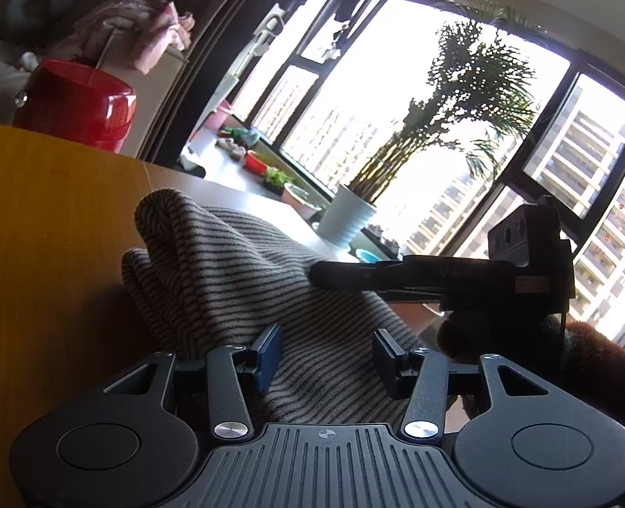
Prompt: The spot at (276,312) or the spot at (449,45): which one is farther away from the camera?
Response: the spot at (449,45)

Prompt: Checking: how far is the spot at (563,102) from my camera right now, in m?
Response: 1.45 m

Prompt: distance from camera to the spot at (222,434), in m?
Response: 0.06 m

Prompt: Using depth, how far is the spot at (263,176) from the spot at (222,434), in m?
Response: 2.76 m

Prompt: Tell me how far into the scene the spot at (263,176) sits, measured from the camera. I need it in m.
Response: 2.70 m

